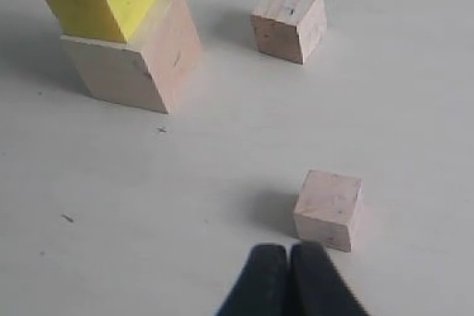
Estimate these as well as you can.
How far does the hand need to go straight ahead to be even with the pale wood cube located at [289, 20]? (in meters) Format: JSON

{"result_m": 0.430}

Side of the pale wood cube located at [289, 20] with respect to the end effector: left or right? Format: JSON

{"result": "right"}

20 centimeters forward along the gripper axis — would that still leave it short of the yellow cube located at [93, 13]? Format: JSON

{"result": true}

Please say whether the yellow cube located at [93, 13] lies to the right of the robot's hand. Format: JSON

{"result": false}

